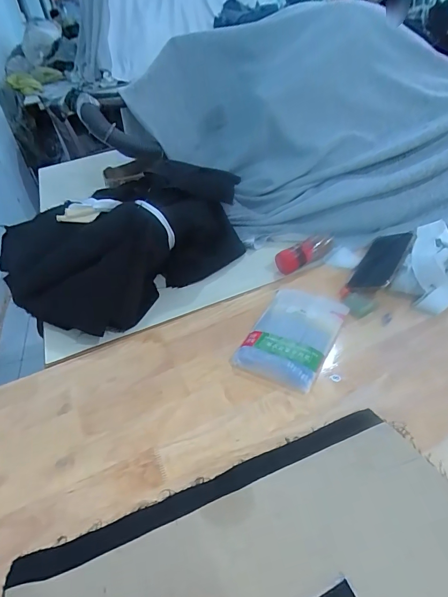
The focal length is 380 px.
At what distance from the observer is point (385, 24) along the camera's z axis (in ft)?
2.389

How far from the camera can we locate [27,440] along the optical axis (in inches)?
18.56

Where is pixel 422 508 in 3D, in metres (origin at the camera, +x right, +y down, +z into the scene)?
(0.177, 0.187, 0.338)

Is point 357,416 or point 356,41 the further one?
point 356,41

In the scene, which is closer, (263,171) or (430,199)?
(430,199)

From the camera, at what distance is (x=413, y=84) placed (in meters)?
0.741

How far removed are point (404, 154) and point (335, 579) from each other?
0.706 meters

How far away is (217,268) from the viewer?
70.7 centimetres

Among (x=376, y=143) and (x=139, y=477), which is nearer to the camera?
(x=139, y=477)

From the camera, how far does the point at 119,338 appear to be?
0.602 meters

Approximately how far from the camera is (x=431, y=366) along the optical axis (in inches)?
18.71

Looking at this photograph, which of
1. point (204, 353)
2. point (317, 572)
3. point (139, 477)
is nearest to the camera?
point (317, 572)

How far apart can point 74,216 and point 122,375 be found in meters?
0.380

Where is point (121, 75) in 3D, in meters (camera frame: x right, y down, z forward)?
(-0.629, -1.376, 2.332)

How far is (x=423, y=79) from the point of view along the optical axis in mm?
745

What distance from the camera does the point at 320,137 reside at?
0.735m

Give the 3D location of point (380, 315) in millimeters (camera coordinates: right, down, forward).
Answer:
(231, 26, 559)

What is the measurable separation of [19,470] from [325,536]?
0.342m

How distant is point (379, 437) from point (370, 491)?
2.39 inches

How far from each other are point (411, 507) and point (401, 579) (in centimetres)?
5.8

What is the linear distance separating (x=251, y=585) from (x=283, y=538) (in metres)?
0.045

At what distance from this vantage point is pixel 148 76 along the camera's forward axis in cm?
82.0

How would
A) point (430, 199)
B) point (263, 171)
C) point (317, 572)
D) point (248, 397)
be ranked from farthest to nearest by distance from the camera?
point (263, 171) > point (430, 199) > point (248, 397) > point (317, 572)
